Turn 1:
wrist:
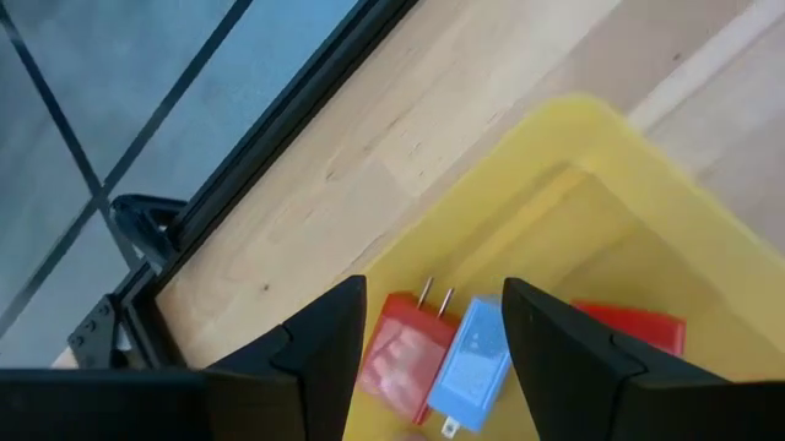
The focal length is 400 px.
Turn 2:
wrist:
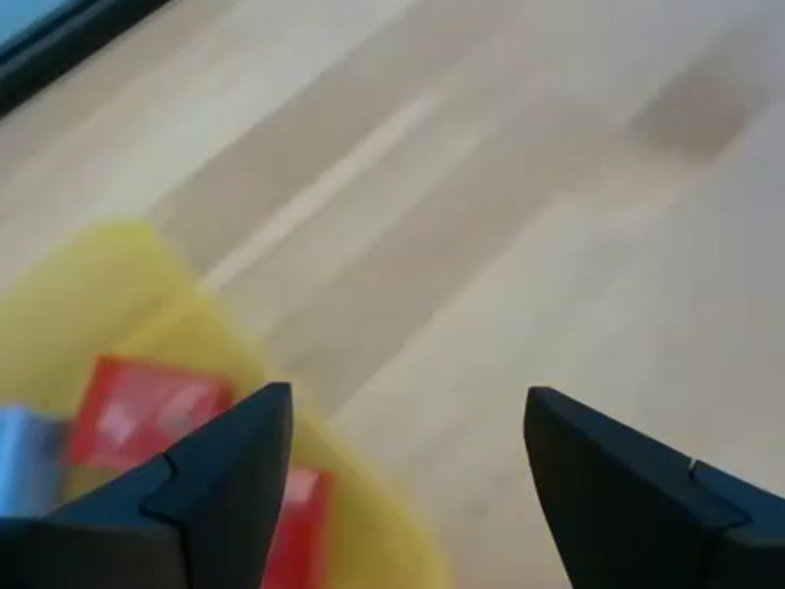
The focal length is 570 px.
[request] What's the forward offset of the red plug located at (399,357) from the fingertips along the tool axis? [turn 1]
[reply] 0.077 m
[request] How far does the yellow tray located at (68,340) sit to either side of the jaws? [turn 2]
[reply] Left 0.146 m
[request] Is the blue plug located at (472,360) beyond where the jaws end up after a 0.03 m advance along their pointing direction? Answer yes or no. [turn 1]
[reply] Yes
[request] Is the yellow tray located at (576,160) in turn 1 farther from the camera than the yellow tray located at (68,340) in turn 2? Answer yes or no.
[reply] No
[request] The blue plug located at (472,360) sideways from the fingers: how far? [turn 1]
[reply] Right 0.024 m
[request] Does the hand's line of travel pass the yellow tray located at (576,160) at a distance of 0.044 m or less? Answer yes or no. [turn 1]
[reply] No
